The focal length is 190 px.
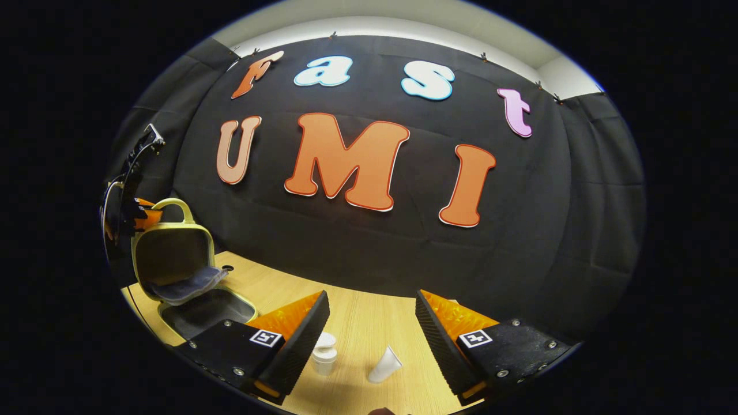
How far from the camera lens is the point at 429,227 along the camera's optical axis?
0.564 m

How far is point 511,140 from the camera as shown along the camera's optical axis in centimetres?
48.6

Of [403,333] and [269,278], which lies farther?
[269,278]

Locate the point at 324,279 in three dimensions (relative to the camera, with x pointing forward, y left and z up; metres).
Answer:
(0.650, 0.182, -0.285)

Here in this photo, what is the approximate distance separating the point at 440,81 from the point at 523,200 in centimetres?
58.6

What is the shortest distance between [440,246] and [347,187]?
14.59 inches

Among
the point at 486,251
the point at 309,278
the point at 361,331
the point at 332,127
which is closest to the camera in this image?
the point at 361,331

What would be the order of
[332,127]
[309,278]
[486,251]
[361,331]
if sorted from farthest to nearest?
[309,278] → [486,251] → [332,127] → [361,331]

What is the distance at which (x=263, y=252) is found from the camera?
640 mm

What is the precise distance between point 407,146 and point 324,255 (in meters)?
0.488

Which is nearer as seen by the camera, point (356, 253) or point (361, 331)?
point (361, 331)

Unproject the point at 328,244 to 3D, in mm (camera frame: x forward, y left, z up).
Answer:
(603, 145, -119)

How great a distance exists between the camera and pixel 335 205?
0.562 metres

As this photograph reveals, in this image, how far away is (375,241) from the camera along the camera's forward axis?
587 millimetres

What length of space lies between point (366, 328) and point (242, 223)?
63.1 centimetres

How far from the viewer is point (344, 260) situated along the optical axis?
0.616 m

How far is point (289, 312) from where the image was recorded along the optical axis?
0.321ft

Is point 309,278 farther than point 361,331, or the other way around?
point 309,278

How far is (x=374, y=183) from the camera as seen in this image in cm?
53.6

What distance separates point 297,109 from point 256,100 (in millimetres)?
245

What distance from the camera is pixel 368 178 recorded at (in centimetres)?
53.3

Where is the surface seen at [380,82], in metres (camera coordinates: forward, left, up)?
(0.474, -0.028, 0.506)

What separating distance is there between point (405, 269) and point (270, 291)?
48.0 cm
